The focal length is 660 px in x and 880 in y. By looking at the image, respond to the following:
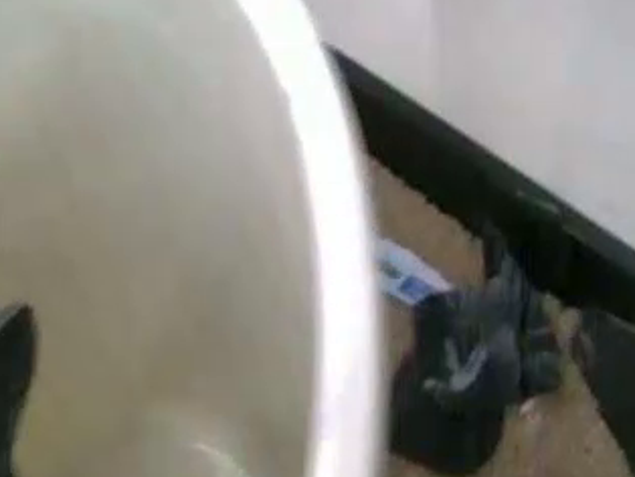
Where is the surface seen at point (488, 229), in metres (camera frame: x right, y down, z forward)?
(0.099, -0.003, 0.409)

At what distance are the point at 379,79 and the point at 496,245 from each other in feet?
0.342

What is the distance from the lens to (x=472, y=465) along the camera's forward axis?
372 millimetres

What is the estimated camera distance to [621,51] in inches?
11.96

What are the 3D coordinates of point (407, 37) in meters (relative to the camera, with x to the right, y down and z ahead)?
(0.048, -0.085, 0.389)

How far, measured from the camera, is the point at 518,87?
0.353 meters

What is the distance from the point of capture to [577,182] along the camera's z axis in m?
0.363

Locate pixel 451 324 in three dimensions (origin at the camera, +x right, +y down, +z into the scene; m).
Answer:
(0.078, 0.039, 0.403)

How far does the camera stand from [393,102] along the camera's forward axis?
0.422m

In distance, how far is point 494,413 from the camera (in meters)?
0.382

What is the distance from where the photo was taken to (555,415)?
381 mm

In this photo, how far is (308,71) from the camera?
0.132m

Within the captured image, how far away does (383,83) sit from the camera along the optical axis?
0.424 m

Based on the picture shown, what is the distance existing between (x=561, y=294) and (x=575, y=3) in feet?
0.455
